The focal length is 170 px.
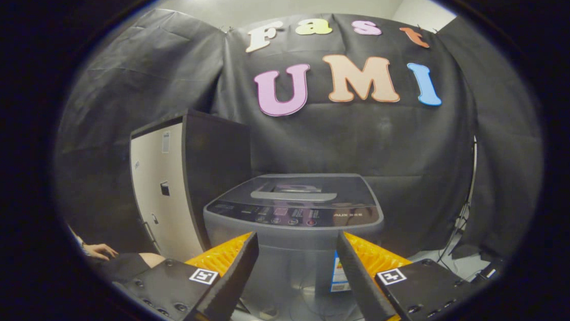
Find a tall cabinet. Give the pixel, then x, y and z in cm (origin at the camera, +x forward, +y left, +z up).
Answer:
(169, 192), at (35.2, 30.3, -8.8)

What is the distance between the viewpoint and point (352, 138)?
2.175 ft

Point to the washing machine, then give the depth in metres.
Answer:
(293,244), 0.237 metres

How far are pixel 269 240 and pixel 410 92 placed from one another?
855 millimetres

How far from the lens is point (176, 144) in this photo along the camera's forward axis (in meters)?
0.328

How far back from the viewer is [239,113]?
84.1 cm

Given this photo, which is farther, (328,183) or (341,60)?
(341,60)

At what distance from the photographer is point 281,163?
78.5cm

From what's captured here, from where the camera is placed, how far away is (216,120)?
16.21 inches

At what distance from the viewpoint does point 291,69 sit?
0.704 metres

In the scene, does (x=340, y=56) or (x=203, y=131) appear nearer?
(x=203, y=131)

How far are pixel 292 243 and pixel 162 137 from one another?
1.359ft

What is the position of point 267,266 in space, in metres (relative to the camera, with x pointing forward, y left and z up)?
(0.260, 0.042, -0.232)

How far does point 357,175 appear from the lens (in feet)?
1.508

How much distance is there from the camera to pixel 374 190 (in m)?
0.645

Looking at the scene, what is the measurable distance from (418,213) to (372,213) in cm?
62.7

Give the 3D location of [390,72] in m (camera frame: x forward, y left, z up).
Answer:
(0.569, -0.478, 0.493)

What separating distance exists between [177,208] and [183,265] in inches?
14.29

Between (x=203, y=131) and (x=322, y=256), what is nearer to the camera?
(x=322, y=256)
